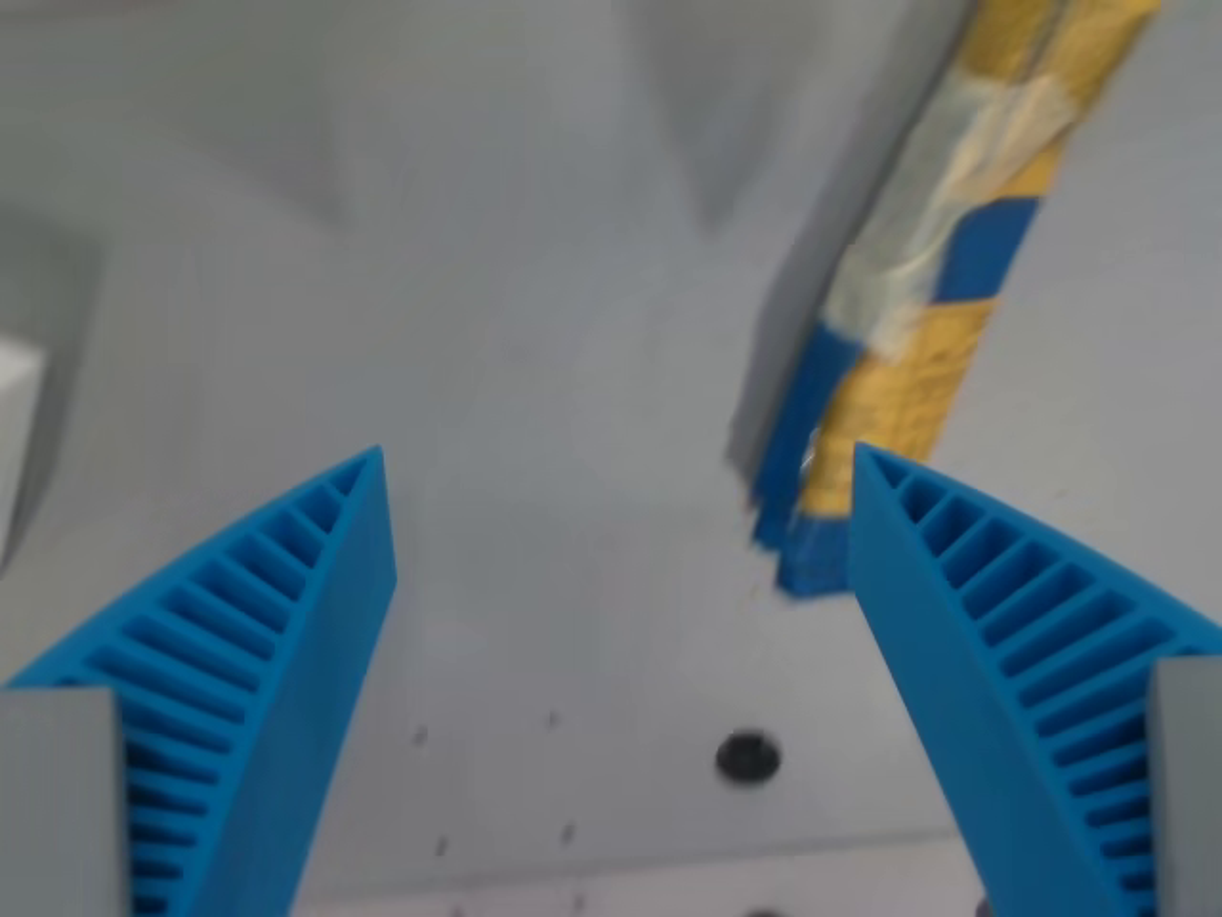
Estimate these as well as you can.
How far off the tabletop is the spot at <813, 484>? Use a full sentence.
Measured up from the tabletop, the spot at <813, 484> is at 33 mm.
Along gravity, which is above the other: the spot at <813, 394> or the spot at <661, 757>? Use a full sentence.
Of the spot at <813, 394> and the spot at <661, 757>, the spot at <813, 394> is higher.
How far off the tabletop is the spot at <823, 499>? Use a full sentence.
Measured up from the tabletop, the spot at <823, 499> is at 33 mm.
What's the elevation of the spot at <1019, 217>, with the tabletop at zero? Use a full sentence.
Relative to the tabletop, the height of the spot at <1019, 217> is 15 mm.
